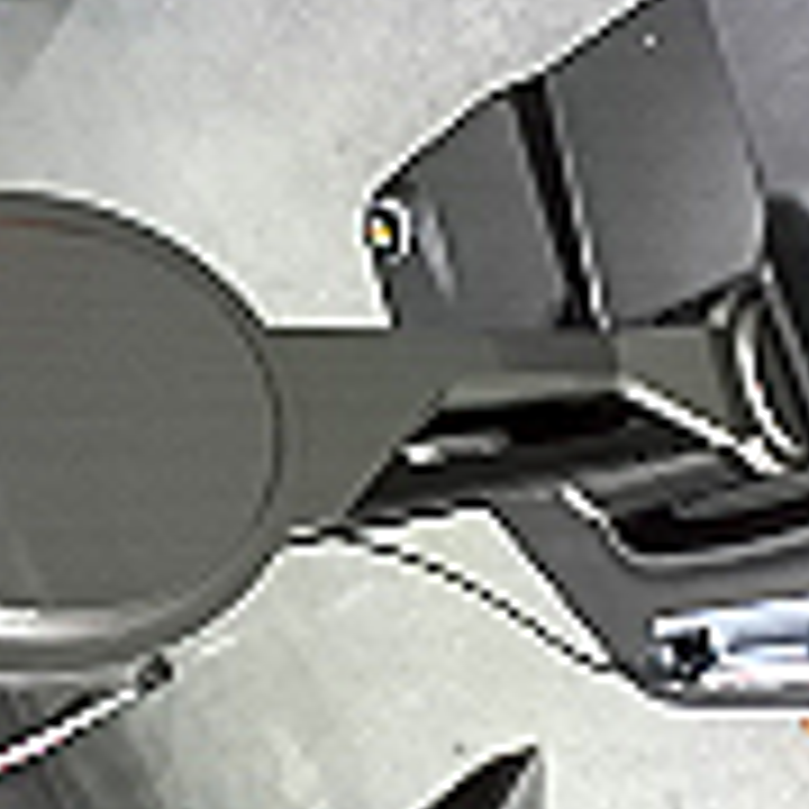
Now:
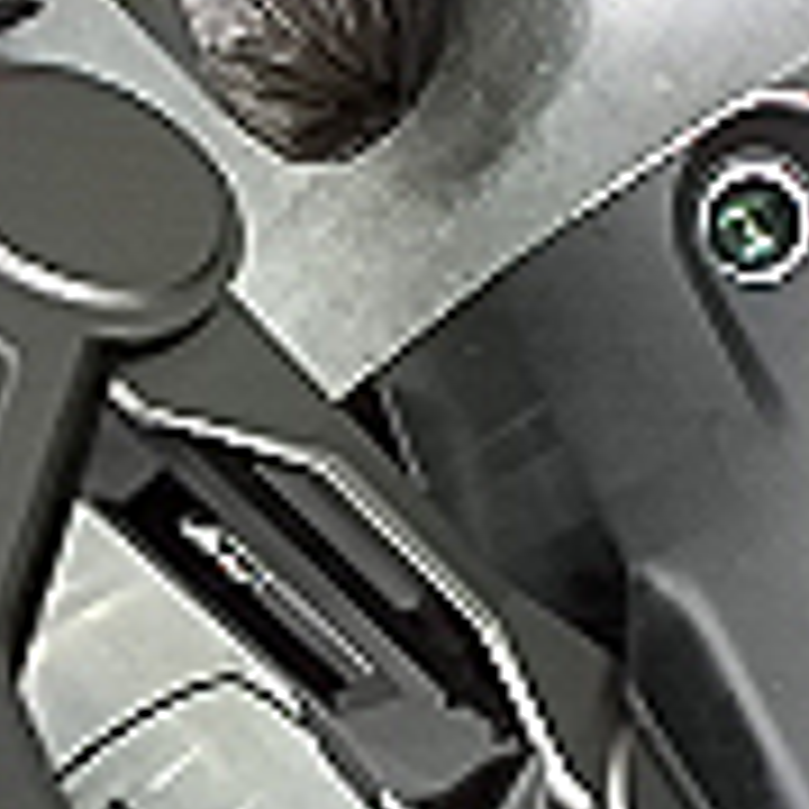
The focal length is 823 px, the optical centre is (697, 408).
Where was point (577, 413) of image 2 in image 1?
[750, 51]
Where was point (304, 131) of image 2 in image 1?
out of view
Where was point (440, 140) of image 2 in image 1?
out of view
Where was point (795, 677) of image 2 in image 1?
out of view
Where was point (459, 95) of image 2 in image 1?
out of view
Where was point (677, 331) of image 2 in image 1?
out of view
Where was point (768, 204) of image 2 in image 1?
out of view
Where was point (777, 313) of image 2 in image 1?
out of view
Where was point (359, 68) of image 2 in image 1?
out of view
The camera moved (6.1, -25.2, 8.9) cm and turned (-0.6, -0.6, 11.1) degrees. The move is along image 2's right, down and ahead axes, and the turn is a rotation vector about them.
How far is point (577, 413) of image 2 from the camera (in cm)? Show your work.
In image 1: (750, 51)
Lens distortion: small
With the camera's turn undone = (750, 51) rotated by (0.6, 0.6, -11.1) degrees = (688, 36)
Disparity in y = 36 − 413 = -377 px
Pixels from centre = 36 − 408 = -372 px
Depth = (focal length × move down − pixels from centre × move ahead) ÷ disparity = (823 × (-25.2) − (-372) × 8.9) ÷ (-377) = (-20739.6 − (-3310.8)) ÷ (-377) = -17428.8 ÷ (-377) = 46.2 cm
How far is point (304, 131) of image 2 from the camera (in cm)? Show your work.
In image 1: out of view, so can't triangulate
Estimated depth ≈ 62.2 cm
